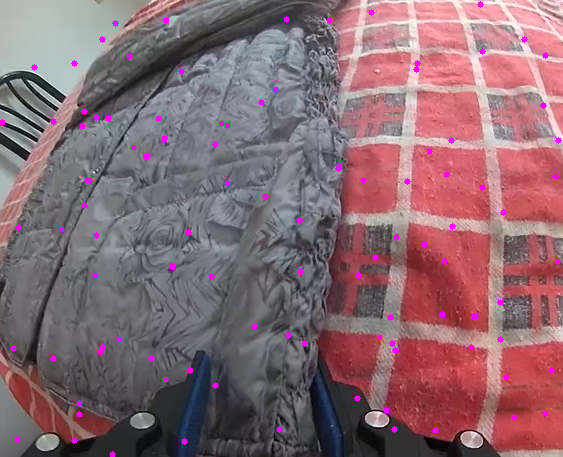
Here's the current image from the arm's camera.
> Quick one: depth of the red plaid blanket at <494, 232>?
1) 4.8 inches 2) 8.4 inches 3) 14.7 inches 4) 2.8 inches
1
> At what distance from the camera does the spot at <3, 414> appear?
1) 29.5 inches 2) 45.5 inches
1
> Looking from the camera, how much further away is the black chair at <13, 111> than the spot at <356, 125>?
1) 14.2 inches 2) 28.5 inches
2
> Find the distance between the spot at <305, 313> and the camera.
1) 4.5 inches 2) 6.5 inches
1
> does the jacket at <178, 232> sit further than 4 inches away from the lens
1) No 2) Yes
2
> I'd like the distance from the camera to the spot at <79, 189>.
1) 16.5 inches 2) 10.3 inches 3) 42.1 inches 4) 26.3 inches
2
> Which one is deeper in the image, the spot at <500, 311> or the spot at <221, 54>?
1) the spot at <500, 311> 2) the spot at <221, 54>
2
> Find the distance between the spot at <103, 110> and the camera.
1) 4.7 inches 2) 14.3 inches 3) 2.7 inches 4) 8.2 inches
2
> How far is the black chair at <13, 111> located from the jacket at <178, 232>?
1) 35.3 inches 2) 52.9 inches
2
